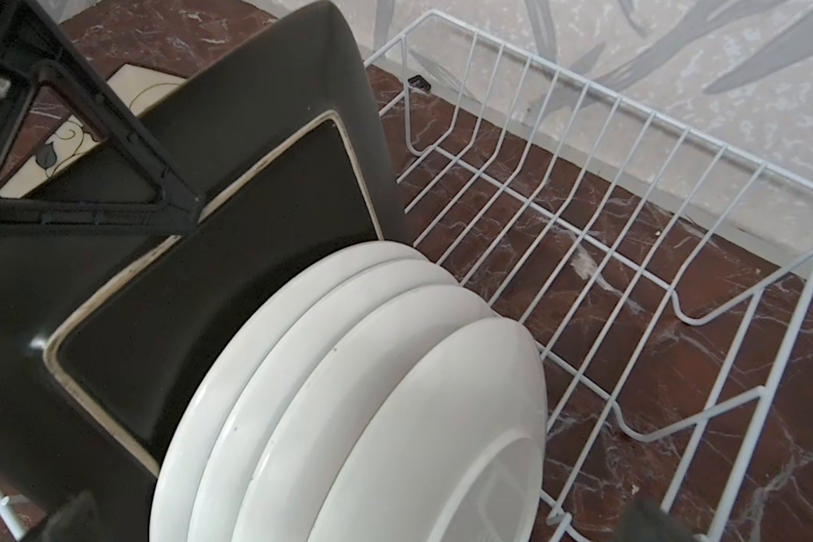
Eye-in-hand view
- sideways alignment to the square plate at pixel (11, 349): 4.0 inches to the left
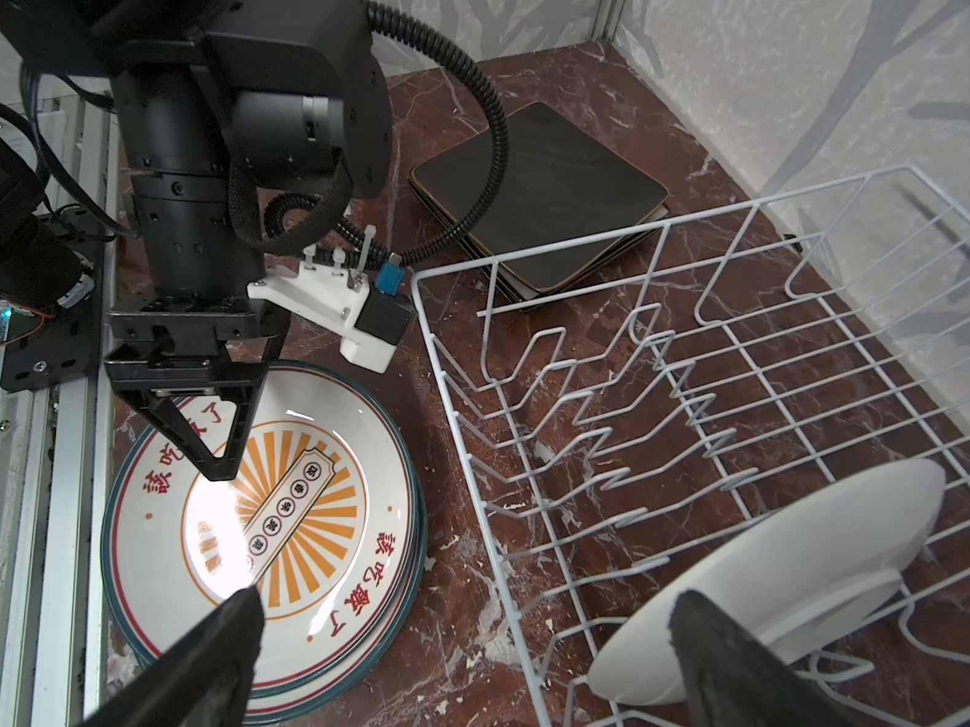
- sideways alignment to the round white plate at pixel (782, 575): 4.9 inches to the right
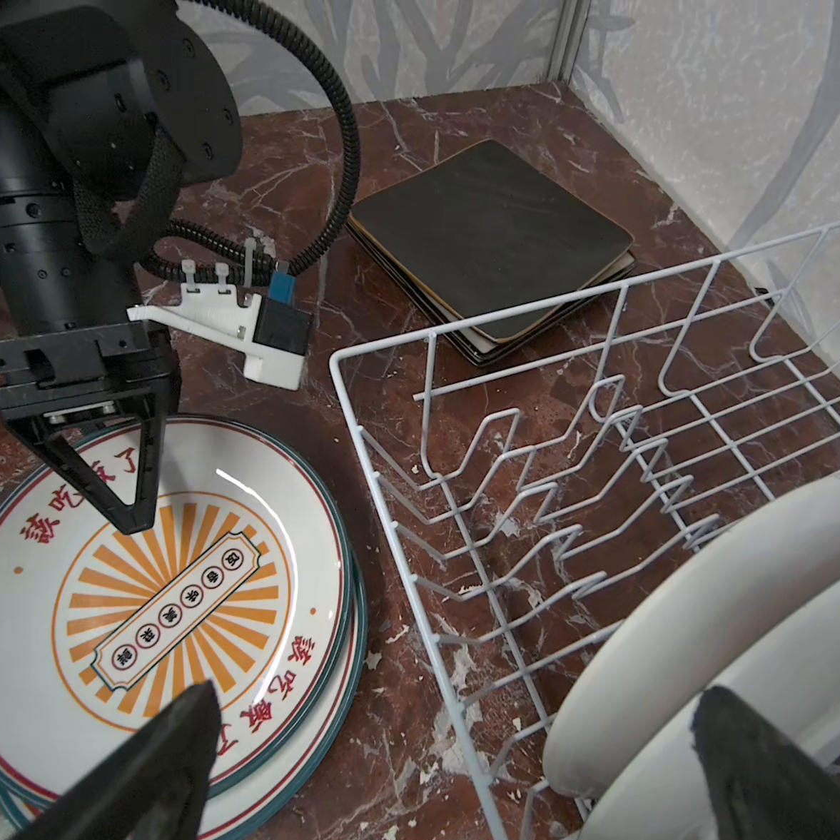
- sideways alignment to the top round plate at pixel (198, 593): 5.9 inches to the left
